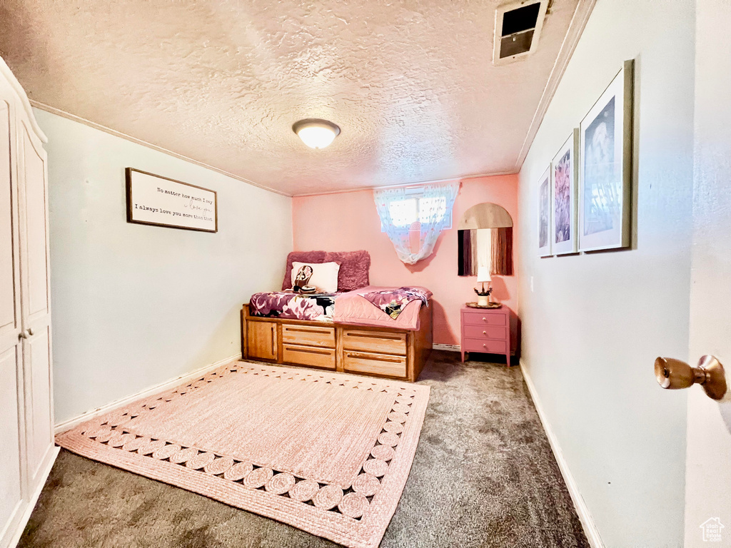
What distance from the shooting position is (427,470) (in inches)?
60.6

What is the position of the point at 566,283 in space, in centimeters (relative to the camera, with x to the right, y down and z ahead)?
(106, 5, 148)

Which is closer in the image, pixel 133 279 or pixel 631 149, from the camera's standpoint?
pixel 631 149

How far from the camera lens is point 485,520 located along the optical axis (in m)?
1.24

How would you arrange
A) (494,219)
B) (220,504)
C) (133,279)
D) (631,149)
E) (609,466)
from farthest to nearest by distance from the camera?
(494,219), (133,279), (220,504), (609,466), (631,149)

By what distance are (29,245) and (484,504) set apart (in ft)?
8.39

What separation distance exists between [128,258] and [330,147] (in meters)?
1.94

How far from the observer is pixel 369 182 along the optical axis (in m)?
3.67

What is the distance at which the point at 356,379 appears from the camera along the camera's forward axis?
2.77 m

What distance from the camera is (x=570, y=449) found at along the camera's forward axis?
4.62 feet

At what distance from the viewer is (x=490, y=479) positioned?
1464mm

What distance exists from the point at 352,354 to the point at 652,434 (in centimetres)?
242

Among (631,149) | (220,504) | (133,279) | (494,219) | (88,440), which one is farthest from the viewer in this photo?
(494,219)

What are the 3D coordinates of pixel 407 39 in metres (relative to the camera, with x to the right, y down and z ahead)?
(0.20, -1.11, 1.32)

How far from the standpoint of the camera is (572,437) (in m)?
1.39

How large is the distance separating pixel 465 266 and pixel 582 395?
243 cm

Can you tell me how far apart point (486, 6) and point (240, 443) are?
2601 mm

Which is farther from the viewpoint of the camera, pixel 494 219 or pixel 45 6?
pixel 494 219

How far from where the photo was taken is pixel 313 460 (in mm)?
1617

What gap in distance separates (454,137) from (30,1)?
7.97ft

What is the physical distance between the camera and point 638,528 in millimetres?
812

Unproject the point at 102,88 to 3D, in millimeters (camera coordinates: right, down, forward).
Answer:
(-1556, -1100, 1658)

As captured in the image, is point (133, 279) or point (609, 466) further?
point (133, 279)
